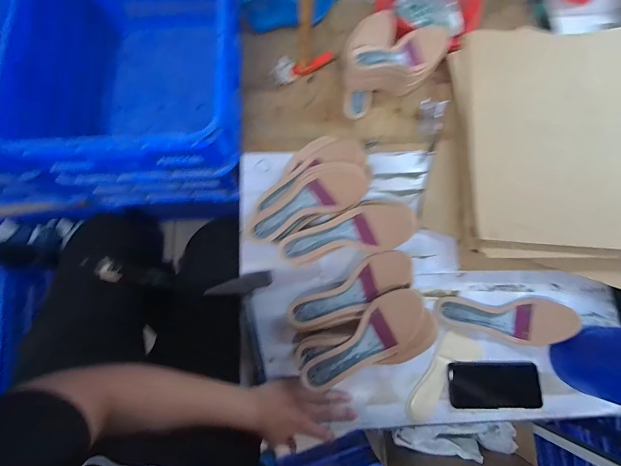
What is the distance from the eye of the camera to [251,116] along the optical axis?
70.2 cm

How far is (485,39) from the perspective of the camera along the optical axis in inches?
26.27

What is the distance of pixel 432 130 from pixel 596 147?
0.945 ft

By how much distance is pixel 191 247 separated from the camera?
2.180 feet

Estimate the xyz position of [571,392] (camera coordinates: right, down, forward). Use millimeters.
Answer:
(480, 293, 569)

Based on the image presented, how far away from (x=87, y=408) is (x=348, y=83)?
671 mm

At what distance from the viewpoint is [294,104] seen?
2.398ft

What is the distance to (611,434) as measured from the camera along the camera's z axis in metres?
0.898

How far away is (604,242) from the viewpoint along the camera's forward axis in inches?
21.72

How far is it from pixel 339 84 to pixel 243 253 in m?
0.431

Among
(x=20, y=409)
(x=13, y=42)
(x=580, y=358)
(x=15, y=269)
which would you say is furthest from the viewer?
(x=15, y=269)

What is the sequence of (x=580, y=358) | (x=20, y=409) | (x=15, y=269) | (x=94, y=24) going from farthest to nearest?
(x=15, y=269), (x=94, y=24), (x=580, y=358), (x=20, y=409)

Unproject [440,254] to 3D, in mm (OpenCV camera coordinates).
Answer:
(270, 46, 643)

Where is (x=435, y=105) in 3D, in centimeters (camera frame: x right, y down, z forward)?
(28.4, -29.1, 70.3)

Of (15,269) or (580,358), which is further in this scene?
(15,269)

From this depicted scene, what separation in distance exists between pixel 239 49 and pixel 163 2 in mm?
359

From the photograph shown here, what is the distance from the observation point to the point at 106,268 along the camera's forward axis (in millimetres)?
524

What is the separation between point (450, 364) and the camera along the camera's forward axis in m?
0.593

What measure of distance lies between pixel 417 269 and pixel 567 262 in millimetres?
287

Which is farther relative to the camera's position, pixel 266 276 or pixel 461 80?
pixel 461 80

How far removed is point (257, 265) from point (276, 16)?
0.577 m

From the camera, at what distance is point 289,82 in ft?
2.365

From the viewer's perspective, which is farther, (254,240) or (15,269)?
(15,269)
